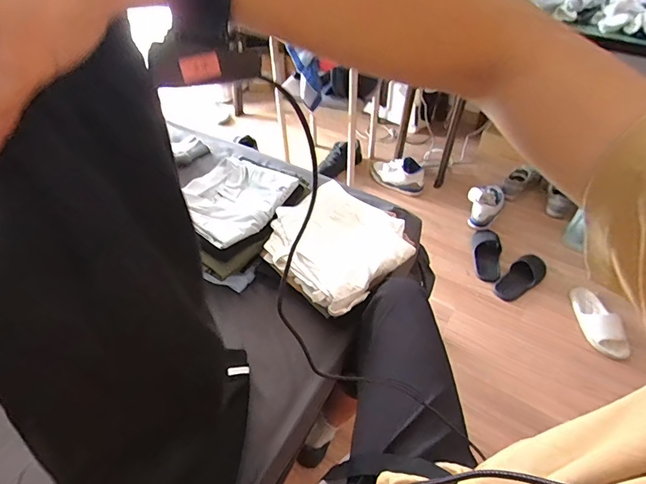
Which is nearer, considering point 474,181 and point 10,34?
point 10,34

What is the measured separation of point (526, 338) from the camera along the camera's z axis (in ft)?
4.39

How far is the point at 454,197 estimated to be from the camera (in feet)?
5.98

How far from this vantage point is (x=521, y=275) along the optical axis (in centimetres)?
146.4

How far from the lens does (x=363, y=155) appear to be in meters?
2.03

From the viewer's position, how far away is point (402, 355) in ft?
2.51

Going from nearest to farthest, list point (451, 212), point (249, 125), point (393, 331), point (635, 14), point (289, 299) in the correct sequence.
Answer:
point (393, 331), point (289, 299), point (635, 14), point (451, 212), point (249, 125)

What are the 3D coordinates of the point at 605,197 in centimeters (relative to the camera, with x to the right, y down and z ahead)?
(16.9, -2.6, 24.7)

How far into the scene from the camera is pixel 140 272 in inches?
14.19

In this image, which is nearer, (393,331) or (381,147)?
(393,331)

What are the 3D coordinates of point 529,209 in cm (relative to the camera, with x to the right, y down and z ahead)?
(77.2, -12.1, 154.6)

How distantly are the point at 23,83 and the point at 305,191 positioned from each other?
2.588 ft

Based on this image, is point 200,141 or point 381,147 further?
point 381,147

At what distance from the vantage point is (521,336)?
1.34m

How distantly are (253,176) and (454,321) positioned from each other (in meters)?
0.83

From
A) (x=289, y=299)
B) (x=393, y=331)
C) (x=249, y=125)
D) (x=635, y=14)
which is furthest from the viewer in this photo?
(x=249, y=125)

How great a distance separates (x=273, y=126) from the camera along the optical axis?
2.38 m

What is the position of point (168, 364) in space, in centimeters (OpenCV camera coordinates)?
(-15.9, 12.6, 42.6)

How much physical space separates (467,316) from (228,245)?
35.64 inches

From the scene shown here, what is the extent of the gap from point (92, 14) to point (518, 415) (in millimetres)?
1318

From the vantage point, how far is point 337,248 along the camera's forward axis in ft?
3.23

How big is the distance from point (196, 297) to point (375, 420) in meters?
0.41

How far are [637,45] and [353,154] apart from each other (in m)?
1.01
